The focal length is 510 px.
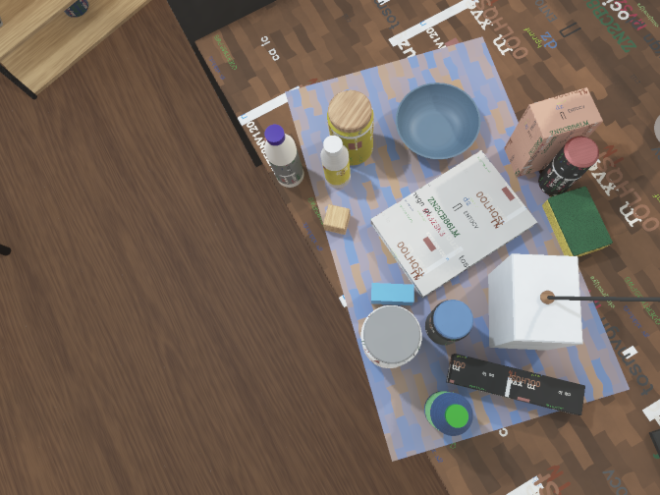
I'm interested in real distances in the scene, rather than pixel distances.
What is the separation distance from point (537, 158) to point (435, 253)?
232mm

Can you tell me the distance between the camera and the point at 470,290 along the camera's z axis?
0.87 meters

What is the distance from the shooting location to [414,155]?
0.94 meters

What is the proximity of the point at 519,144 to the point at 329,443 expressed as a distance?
0.95 metres

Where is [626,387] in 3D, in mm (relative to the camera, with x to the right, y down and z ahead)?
(476, 225, 812)

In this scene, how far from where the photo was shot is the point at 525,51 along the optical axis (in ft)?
3.20

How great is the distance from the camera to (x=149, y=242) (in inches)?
62.70

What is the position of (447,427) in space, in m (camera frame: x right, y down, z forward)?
(0.163, 0.250, 0.709)

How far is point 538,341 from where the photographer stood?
2.275ft

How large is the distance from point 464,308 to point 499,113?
1.343 ft

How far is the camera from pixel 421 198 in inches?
35.10

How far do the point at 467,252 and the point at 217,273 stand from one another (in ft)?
2.94

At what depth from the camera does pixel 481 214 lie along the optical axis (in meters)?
0.88

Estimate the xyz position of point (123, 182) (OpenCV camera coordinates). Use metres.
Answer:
(-0.653, -0.207, 1.650)

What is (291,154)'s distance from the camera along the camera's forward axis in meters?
0.83

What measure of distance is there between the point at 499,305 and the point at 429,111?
0.39m

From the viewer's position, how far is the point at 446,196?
88.9 cm

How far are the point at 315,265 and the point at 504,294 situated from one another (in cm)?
83.2
